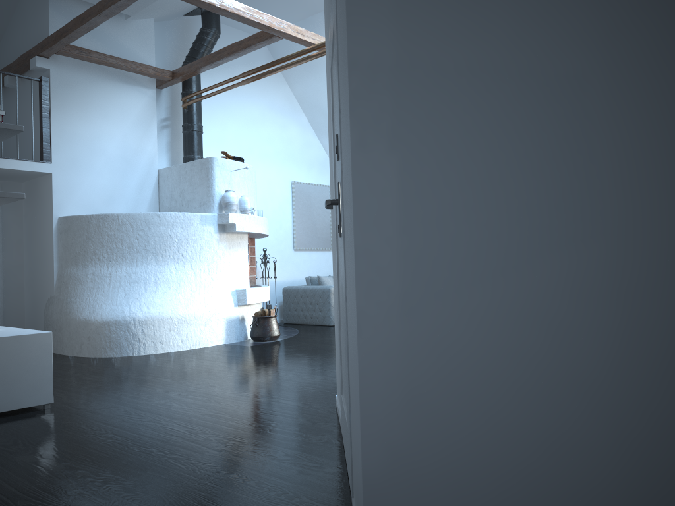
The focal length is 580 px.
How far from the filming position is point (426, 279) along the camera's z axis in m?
1.43

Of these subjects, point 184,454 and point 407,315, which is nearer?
point 407,315

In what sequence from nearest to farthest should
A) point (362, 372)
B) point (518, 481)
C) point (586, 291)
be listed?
point (586, 291), point (518, 481), point (362, 372)

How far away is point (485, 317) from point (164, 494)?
161cm

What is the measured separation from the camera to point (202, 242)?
704 centimetres

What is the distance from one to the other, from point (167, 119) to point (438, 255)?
25.2 ft

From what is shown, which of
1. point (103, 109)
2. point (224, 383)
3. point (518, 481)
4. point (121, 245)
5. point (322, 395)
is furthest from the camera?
point (103, 109)

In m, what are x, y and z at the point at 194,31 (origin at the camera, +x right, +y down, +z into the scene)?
(-2.15, -3.31, 8.75)

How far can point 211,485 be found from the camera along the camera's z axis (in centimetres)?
237

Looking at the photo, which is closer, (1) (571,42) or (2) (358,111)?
(1) (571,42)

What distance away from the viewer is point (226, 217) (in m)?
7.12

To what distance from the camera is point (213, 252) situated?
7.14 m

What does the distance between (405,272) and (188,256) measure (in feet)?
19.0

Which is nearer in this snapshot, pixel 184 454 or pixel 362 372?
pixel 362 372

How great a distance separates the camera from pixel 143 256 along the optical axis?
674 cm

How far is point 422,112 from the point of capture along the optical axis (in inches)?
56.5

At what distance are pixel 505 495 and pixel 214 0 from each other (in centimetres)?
561

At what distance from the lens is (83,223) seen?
679 centimetres

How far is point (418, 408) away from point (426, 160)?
0.61m

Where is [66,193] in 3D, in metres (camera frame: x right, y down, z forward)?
(-3.26, -0.72, 7.05)

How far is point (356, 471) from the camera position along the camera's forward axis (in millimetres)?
1816

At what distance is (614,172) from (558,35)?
0.31 metres

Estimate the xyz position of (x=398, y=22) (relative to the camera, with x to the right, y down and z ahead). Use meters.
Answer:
(0.15, -0.59, 1.48)
